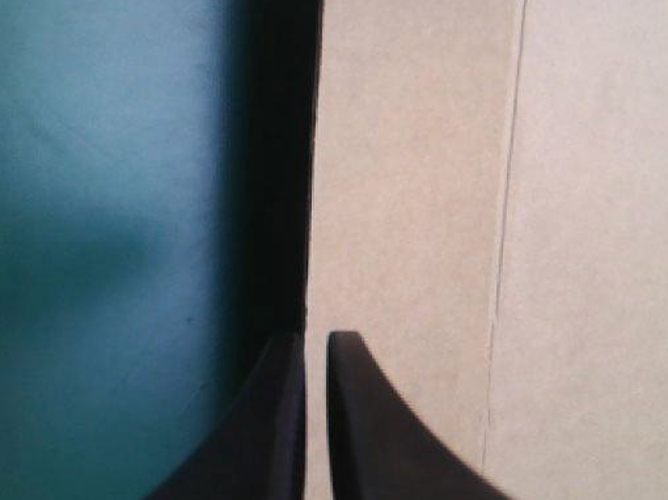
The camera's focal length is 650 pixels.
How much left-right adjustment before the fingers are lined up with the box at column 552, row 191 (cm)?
8.9 centimeters right.

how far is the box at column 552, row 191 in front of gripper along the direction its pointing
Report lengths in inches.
4.9 inches.

